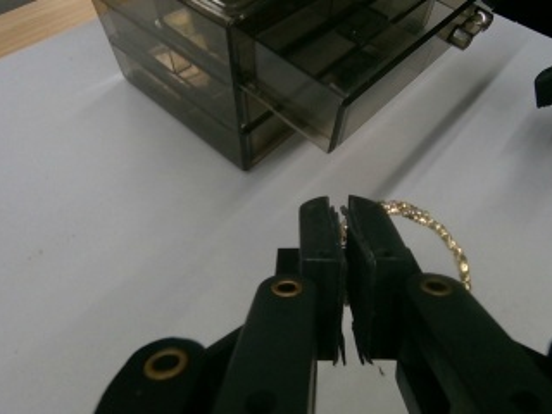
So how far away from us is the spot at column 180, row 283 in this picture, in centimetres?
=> about 21.0 centimetres
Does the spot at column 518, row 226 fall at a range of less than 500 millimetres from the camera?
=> yes
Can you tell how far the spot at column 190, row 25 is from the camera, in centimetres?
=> about 17.9 centimetres
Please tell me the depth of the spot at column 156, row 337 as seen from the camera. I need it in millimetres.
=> about 194 millimetres
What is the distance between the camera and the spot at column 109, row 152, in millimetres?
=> about 258 millimetres
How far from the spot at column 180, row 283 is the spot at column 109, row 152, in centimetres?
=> about 10.9 centimetres
